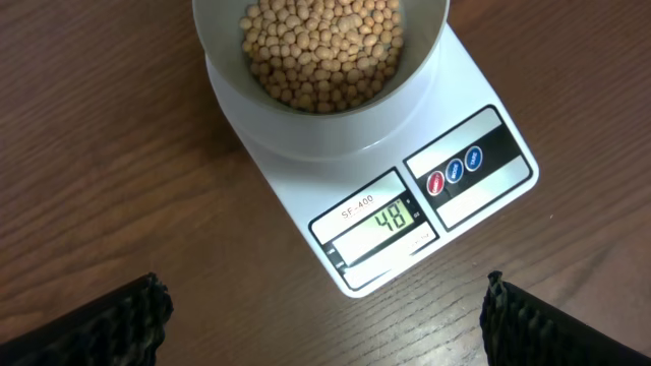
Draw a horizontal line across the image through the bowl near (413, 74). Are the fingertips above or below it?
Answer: The fingertips appear below the bowl near (413, 74) in the image.
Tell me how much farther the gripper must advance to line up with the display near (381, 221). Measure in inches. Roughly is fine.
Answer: It's 4 in.
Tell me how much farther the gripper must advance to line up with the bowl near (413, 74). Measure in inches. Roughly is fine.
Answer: It's 3 in.
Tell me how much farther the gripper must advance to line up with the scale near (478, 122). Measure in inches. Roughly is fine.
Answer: It's 5 in.
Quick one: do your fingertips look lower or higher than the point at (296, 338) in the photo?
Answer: The fingertips are higher in the photo.
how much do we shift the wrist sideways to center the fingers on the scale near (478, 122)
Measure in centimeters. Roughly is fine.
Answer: Roughly 10 cm right.
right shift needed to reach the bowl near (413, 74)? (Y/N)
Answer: Y.
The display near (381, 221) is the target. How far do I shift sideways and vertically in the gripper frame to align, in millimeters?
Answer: The gripper should go 35 mm right and 43 mm down.
